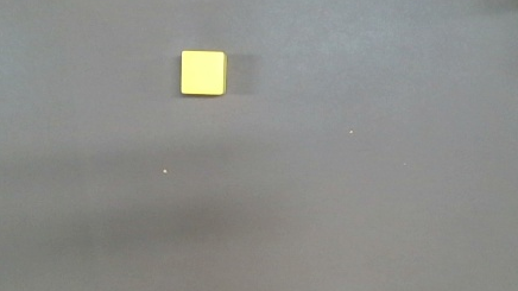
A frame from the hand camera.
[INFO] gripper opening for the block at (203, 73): 5.7 cm
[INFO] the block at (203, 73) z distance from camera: 54.5 cm
